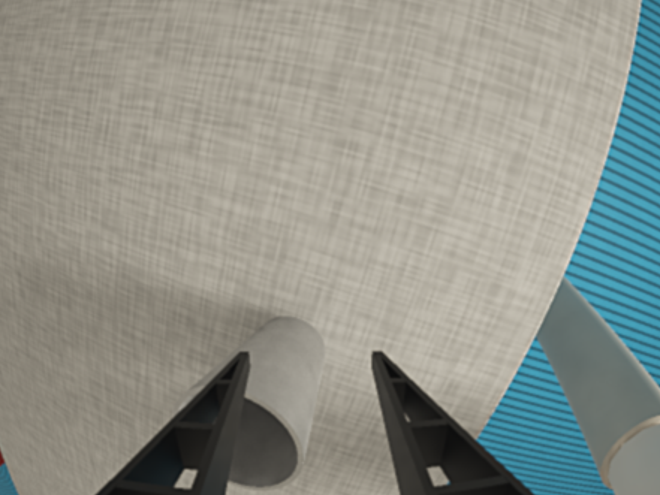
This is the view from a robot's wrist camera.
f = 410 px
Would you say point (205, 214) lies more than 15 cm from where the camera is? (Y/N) Y
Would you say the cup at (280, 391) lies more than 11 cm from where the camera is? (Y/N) Y
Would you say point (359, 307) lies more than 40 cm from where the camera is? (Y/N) N
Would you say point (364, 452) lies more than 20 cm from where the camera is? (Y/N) Y
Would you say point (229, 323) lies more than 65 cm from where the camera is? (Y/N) N
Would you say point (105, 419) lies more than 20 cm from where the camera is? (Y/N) Y
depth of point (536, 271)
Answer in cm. ~24.6 cm
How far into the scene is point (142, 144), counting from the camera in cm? ~27.8 cm
